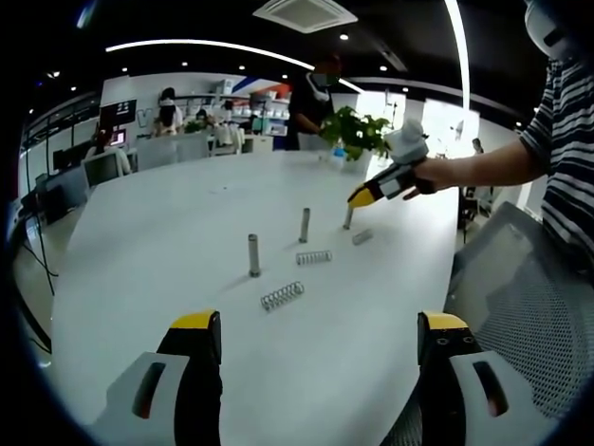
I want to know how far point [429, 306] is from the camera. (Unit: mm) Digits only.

211

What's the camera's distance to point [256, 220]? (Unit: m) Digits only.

0.397

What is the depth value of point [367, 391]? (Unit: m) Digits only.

0.122

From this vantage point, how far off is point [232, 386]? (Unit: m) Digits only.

0.121

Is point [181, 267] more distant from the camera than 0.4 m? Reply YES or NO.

NO.

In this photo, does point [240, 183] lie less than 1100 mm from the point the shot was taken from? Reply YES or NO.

YES.

